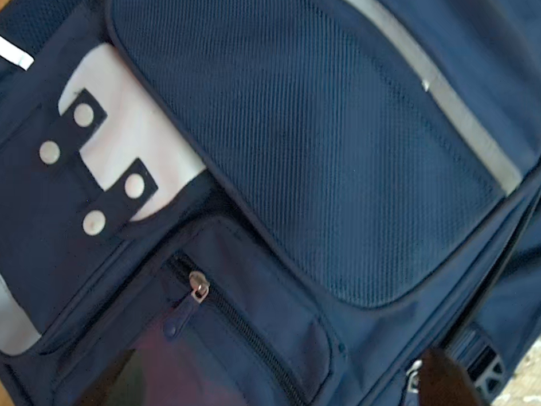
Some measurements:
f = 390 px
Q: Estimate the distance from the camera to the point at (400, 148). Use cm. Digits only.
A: 18.7
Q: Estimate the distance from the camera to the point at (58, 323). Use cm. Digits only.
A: 25.1
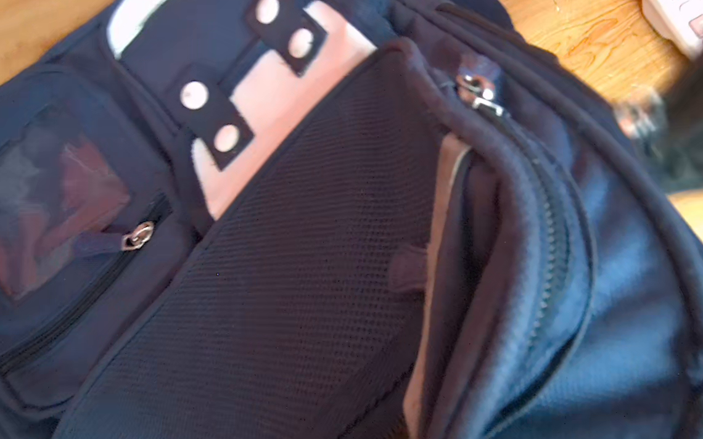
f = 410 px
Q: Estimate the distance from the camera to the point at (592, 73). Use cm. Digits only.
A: 30.1
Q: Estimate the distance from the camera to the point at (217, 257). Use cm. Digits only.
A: 20.0
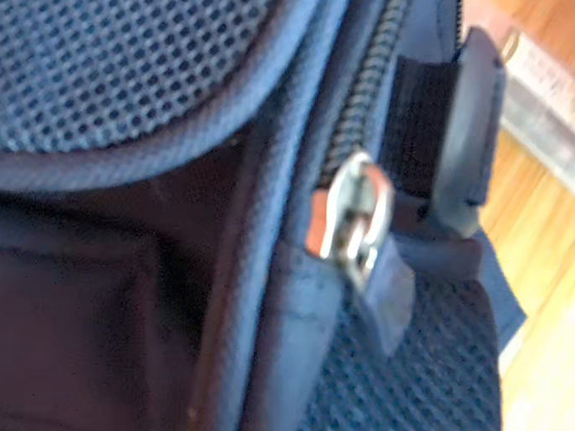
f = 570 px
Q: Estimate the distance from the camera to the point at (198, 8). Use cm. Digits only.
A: 6.4
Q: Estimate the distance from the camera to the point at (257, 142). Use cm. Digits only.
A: 7.0
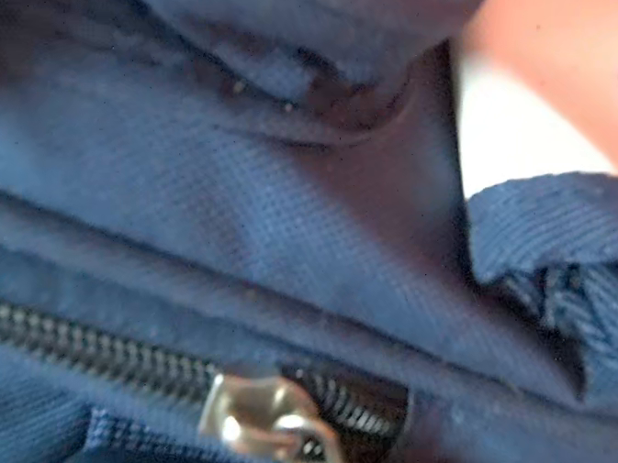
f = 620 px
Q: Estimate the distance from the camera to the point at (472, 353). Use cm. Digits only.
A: 8.2
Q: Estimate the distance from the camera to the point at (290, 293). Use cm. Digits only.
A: 7.8
